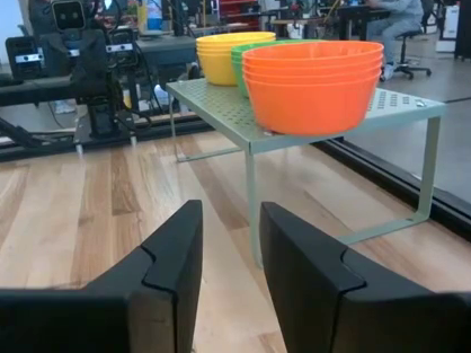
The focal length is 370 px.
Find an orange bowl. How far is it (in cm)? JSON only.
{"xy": [321, 109], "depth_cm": 29.0}
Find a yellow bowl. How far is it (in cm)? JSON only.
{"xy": [215, 64], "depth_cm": 52.8}
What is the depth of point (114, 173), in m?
0.619
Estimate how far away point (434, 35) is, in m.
4.898
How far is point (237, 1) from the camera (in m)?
3.580
